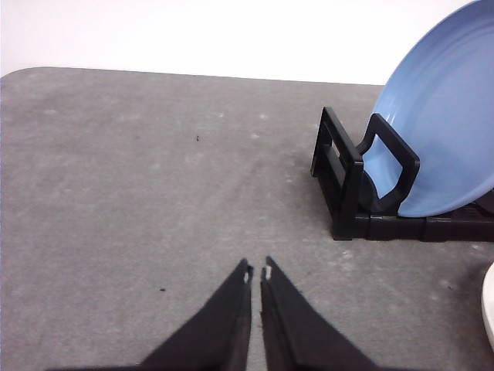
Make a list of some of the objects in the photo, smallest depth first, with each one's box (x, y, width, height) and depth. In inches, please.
- black dish rack: [311, 107, 183, 135], 11.8 in
- white plate: [364, 0, 130, 217], 13.7 in

